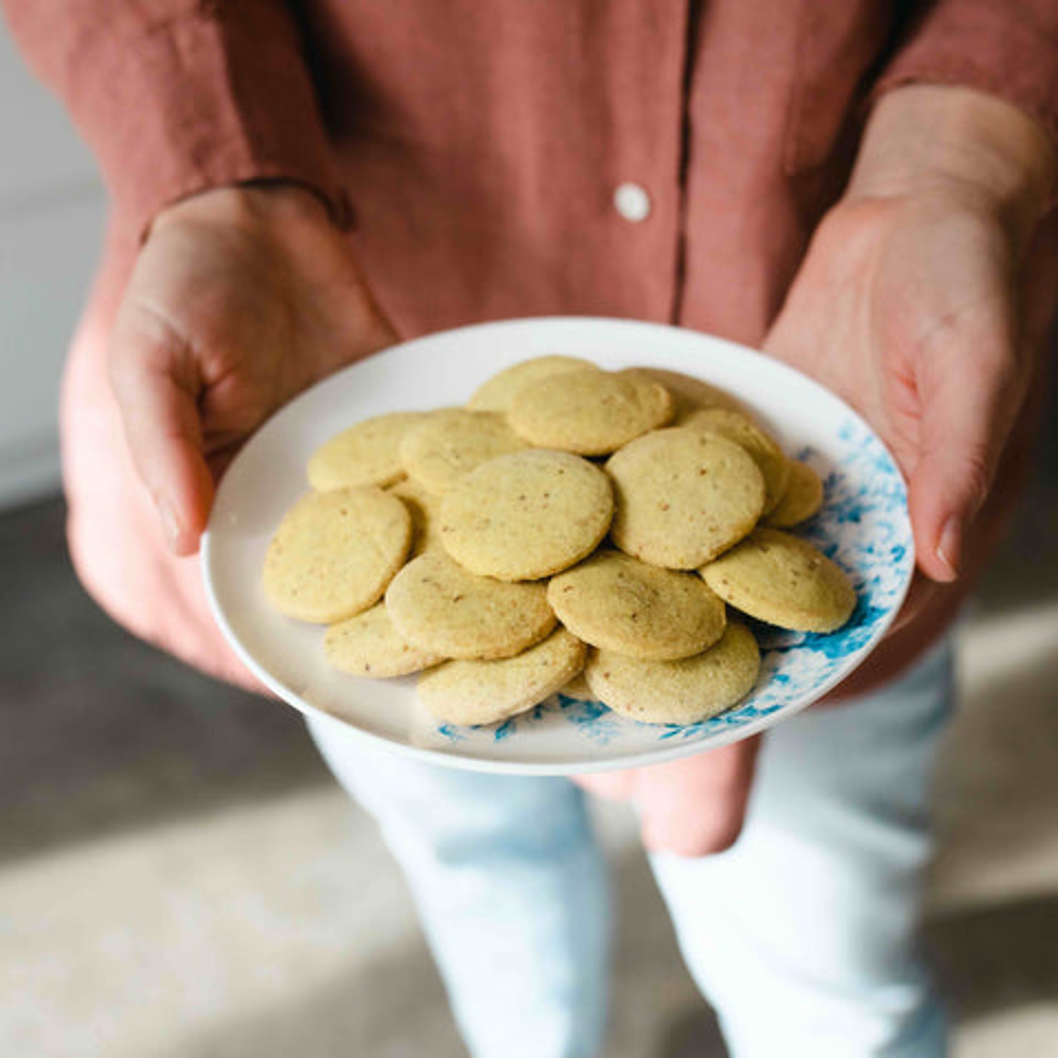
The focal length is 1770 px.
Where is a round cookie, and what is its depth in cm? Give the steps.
Pixel: (635, 607)
Opposite edges: (547, 587), (721, 627)
Size in the image = sqrt((721 - 547)**2 + (627 - 587)**2) = 179 px
Real size ~ 5.0 cm
Depth = focal length * real size / size in the image = 1770 * 5.0 / 179 = 49.4 cm
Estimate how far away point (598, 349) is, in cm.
60.5
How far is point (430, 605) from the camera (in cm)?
50.0
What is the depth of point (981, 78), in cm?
61.0
